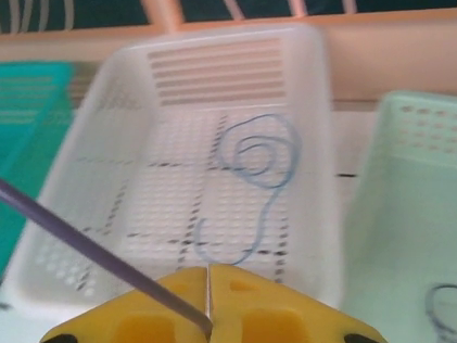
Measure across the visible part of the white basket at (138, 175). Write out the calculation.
Physical size ≈ 26.3 cm
Opposite edges: (51, 171), (334, 165)
Apparent size = √((334 − 51)² + (171 − 165)²) = 283 px
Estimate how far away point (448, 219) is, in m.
0.397
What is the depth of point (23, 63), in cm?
57.6
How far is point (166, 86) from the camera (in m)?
0.567
